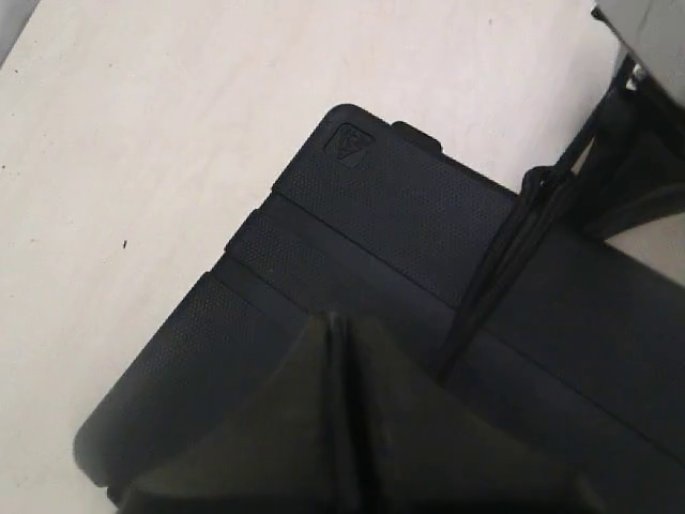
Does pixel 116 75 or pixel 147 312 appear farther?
pixel 116 75

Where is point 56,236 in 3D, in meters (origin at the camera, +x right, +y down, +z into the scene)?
(-0.176, 0.002, 0.329)

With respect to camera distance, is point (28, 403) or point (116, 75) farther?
point (116, 75)

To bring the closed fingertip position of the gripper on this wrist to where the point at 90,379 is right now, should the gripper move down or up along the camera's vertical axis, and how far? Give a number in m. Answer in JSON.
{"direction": "down", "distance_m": 0.050}

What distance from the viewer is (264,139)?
1.073ft

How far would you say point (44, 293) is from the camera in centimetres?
31.8

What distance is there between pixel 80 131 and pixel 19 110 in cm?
5.1

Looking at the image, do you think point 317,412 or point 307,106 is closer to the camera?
point 317,412

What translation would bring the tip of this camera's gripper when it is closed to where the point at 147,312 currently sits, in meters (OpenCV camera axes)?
(-0.113, 0.014, 0.186)

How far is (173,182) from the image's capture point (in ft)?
1.076

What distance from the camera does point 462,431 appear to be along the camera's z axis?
0.068m

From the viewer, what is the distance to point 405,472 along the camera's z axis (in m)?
0.056

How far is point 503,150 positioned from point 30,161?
0.984 feet

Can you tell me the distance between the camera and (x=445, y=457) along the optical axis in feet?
0.196

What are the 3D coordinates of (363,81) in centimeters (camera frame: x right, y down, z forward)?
(1.4, -9.5, 33.1)

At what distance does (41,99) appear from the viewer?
0.362 m

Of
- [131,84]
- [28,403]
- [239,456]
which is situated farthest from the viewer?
[131,84]

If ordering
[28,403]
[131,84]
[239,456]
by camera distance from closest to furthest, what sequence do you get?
[239,456] → [28,403] → [131,84]

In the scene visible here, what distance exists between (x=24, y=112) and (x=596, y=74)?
366 mm

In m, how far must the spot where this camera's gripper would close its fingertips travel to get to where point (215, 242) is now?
0.206

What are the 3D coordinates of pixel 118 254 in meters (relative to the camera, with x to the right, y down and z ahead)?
(-0.134, 0.013, 0.319)

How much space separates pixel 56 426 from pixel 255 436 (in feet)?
0.919

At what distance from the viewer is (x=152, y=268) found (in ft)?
1.028

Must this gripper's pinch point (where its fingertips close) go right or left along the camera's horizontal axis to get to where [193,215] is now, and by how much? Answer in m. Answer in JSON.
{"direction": "left", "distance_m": 0.091}

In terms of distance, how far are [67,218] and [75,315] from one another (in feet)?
0.204

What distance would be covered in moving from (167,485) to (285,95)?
0.302m

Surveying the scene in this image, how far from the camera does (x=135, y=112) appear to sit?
348 mm
